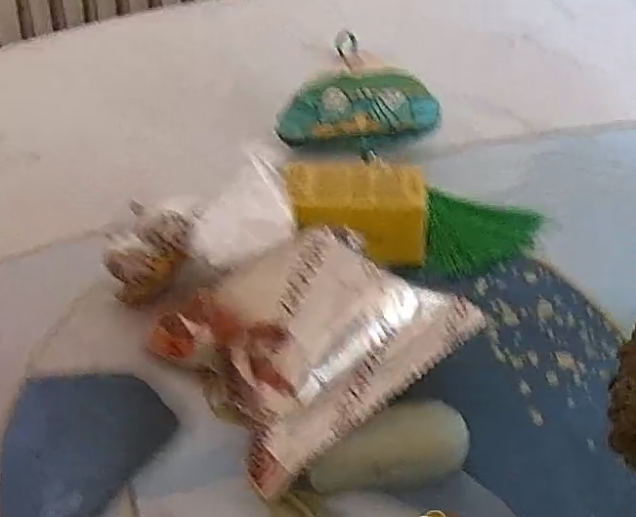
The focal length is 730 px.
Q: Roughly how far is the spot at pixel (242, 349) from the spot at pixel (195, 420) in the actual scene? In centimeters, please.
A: Close to 3.2 centimeters.
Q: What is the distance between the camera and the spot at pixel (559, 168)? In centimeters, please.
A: Roughly 42.6 centimeters.
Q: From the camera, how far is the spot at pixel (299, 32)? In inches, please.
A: It's roughly 20.8 inches from the lens.
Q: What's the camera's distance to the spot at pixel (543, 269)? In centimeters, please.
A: Estimated at 34.8 centimeters.
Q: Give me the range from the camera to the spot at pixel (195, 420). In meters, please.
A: Roughly 0.261 meters from the viewpoint.
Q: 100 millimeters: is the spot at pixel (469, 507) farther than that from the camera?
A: Yes
